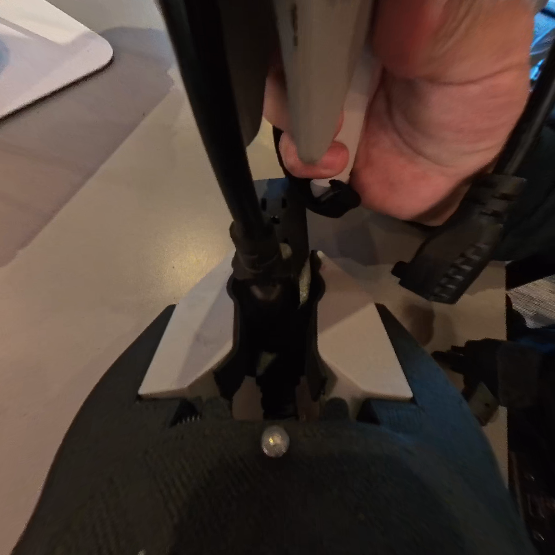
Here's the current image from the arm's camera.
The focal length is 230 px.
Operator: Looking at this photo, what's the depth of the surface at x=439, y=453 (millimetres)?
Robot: around 51 millimetres
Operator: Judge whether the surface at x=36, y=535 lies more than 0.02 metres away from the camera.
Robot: yes
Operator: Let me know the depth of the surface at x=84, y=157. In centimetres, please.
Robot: around 18.1 centimetres
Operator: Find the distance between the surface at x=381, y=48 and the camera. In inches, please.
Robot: around 2.5 inches
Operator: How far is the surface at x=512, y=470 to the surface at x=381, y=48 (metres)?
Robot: around 0.339 metres
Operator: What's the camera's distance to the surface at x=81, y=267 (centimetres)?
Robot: around 15.3 centimetres
